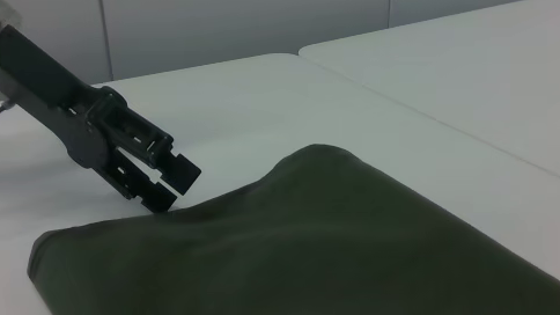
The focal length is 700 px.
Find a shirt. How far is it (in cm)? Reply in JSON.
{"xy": [344, 291], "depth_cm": 39.0}
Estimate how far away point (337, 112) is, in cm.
66.8
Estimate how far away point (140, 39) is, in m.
0.896
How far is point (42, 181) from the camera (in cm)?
56.7
